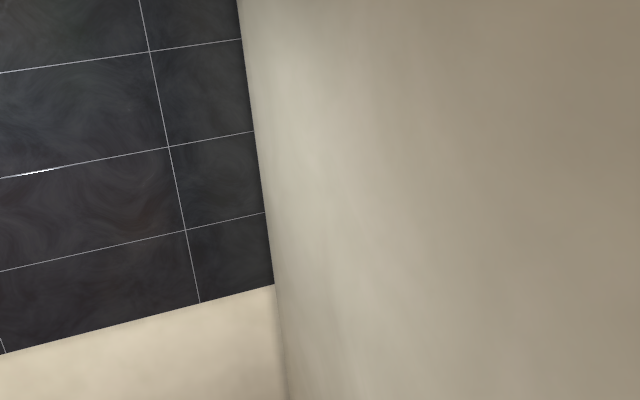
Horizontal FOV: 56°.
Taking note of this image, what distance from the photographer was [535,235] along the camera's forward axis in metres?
0.594

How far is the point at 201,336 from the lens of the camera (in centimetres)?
209.9

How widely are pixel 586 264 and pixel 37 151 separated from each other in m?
1.550

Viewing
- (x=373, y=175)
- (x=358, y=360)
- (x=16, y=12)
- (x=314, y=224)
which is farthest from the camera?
(x=16, y=12)

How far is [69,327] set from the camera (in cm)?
191.0

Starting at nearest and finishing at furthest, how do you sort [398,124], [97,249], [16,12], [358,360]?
1. [398,124]
2. [358,360]
3. [16,12]
4. [97,249]

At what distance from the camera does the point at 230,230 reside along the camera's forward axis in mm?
1969

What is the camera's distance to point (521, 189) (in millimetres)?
600

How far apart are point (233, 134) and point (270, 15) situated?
538 mm

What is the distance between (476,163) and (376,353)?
60.5cm

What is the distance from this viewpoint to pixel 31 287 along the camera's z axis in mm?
1819

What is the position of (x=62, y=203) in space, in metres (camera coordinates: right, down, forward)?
(-0.753, 0.010, 1.754)

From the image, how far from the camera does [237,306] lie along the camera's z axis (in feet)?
6.893

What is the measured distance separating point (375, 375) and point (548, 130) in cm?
78.7

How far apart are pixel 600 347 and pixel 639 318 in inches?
2.54

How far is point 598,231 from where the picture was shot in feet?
1.666

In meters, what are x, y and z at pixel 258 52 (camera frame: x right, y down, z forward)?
(-0.162, -0.389, 1.582)

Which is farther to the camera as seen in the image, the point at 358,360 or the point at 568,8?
the point at 358,360

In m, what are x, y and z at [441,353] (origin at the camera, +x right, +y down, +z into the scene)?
(0.177, 0.223, 0.872)

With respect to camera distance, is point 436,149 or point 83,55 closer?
point 436,149

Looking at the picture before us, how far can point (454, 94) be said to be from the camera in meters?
0.683

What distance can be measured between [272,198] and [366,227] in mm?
793

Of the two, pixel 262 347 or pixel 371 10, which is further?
pixel 262 347
